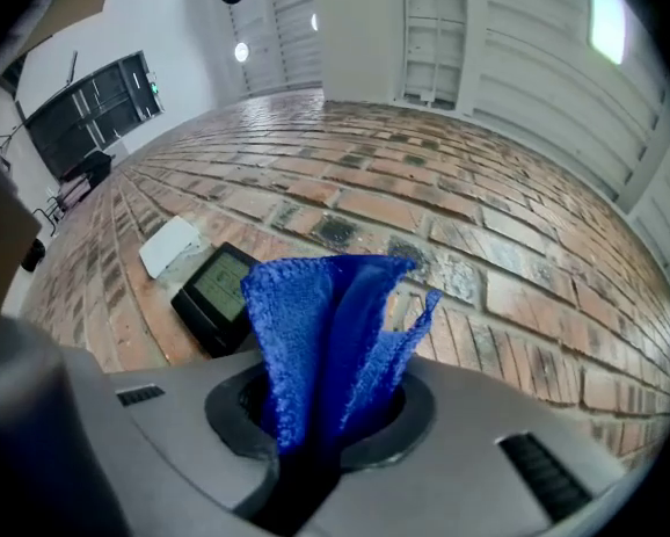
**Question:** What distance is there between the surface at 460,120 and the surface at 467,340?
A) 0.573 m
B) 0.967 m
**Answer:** B

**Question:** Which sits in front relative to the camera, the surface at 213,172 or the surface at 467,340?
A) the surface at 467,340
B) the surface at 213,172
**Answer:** A

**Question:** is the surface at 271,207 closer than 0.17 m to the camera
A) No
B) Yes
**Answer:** A

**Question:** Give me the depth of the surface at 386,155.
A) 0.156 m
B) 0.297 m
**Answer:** B

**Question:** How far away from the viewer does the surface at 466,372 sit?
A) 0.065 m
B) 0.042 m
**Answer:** A

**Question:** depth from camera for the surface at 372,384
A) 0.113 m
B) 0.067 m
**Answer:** B

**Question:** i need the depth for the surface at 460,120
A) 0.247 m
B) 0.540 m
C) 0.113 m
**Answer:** B

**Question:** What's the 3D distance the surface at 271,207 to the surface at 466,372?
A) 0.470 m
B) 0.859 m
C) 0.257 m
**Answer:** C

